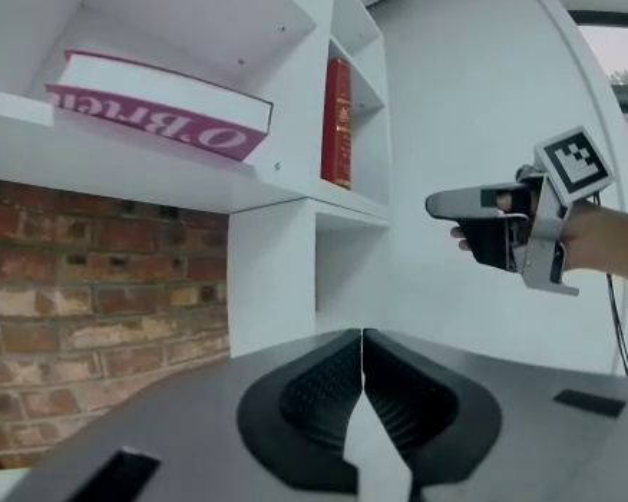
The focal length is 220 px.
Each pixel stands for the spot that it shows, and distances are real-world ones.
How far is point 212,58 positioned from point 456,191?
520 mm

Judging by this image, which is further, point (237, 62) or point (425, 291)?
point (425, 291)

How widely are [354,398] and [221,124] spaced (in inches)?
7.44

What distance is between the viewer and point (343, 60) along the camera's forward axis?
327 millimetres

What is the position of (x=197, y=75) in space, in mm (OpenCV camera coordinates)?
(-258, -346, 345)

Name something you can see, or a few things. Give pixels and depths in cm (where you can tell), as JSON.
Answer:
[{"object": "shelf", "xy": [310, 205], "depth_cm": 28.3}, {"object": "pink book", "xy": [159, 106]}, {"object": "red book", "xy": [337, 124], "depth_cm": 32.7}]

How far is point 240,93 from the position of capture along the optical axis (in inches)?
5.27

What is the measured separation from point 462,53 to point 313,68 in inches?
35.57

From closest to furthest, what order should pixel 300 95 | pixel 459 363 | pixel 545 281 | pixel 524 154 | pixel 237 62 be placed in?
pixel 459 363 < pixel 545 281 < pixel 300 95 < pixel 237 62 < pixel 524 154

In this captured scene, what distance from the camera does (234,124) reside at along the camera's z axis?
135 millimetres

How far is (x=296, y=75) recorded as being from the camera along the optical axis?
0.955 feet

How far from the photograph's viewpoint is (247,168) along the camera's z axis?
206mm

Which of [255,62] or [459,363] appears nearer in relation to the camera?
[459,363]

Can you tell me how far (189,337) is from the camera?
1.443 feet

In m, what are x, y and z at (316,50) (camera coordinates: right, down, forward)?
(-0.011, -0.323, 0.268)

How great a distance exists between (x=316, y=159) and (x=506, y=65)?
0.982 metres

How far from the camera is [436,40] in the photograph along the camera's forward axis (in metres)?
0.629

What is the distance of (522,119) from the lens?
0.465 meters
